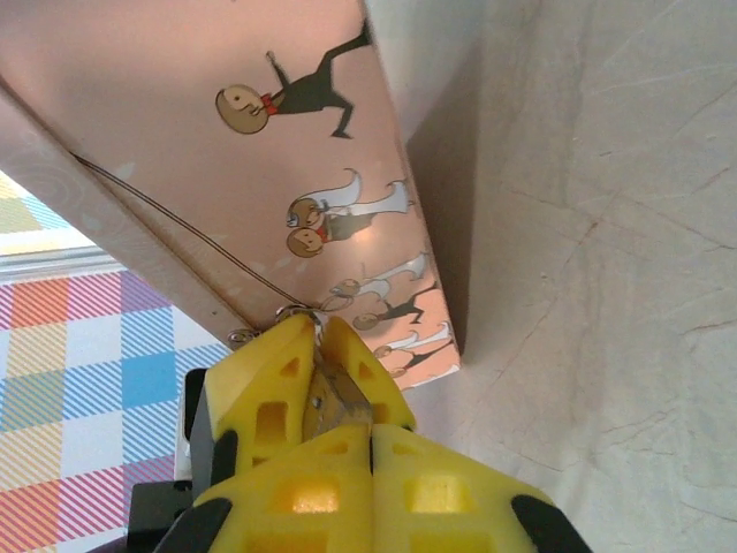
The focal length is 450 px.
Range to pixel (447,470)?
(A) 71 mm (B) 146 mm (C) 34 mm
(A) 71 mm
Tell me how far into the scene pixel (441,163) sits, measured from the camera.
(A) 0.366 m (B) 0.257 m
(B) 0.257 m
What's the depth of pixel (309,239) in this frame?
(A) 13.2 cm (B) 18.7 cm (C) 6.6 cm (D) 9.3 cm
(A) 13.2 cm
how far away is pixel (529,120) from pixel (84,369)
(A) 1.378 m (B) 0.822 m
(B) 0.822 m
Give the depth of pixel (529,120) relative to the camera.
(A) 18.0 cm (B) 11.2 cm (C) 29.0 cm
(A) 18.0 cm
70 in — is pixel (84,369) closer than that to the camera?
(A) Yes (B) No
(A) Yes
